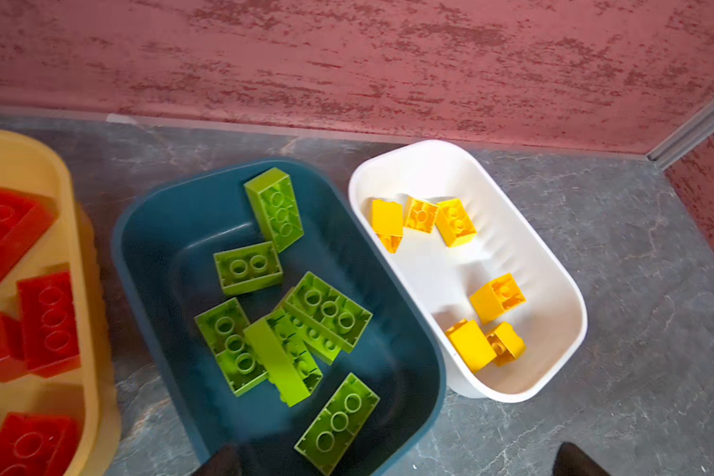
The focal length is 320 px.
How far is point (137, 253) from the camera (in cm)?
22.6
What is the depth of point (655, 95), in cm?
51.0
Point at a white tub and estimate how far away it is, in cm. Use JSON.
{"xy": [430, 171], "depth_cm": 37.1}
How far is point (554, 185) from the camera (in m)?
0.488
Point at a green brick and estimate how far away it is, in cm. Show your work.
Pixel: (332, 431)
Endpoints: (321, 411), (355, 437)
Span in pixels = √((355 − 321)² + (437 − 411)²) = 43 px
Actual span ≈ 3.2 cm
Depth = focal length × actual span ÷ span in pixels = 320 × 3.2 ÷ 43 = 23.8 cm
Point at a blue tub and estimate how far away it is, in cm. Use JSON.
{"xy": [194, 218], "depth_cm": 26.8}
